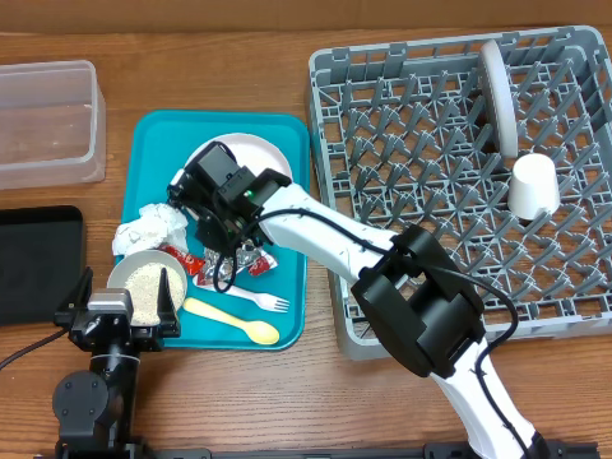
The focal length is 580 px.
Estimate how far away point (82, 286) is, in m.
0.73
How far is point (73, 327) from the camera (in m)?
0.69
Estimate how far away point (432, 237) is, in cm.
53.9
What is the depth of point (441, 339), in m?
0.55
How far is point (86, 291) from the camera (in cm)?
75.3
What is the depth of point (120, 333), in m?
0.69
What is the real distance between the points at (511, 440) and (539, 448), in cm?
5.3
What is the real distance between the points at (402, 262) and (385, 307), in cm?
6.1
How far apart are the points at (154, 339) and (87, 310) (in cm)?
12.1
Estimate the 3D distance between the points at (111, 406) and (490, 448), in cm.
41.6
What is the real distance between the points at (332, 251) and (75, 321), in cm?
32.9
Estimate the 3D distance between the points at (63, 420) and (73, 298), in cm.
17.4
